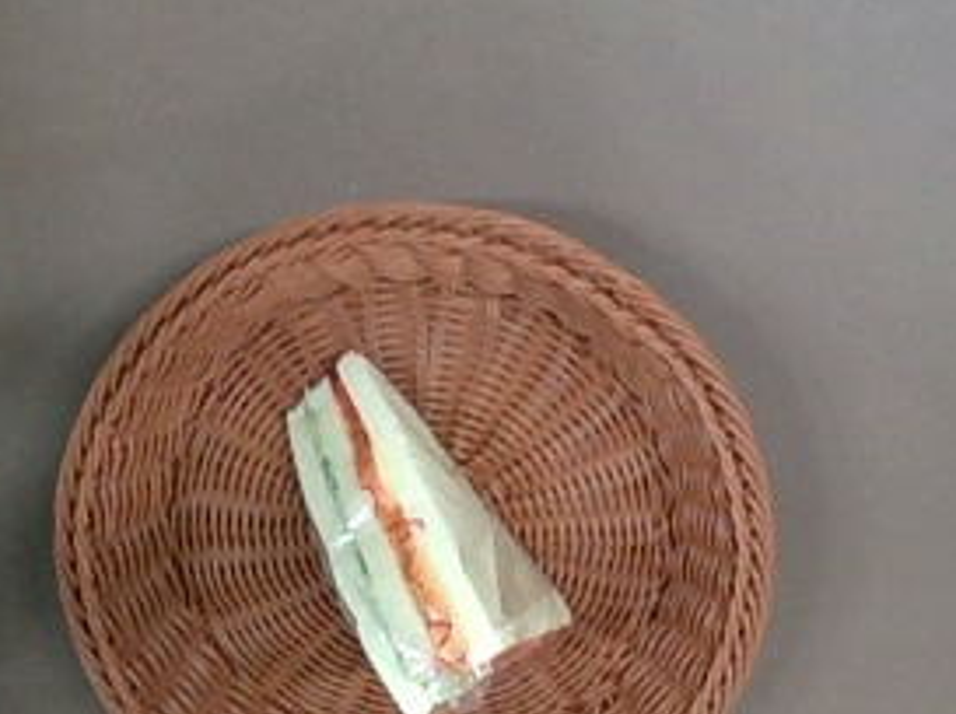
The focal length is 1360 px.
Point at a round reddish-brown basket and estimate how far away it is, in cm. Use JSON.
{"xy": [197, 670], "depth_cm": 59.9}
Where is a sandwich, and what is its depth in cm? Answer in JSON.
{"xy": [418, 533], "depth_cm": 51.1}
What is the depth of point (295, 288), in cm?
55.7
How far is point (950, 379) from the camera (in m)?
0.598
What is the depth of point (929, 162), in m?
0.575
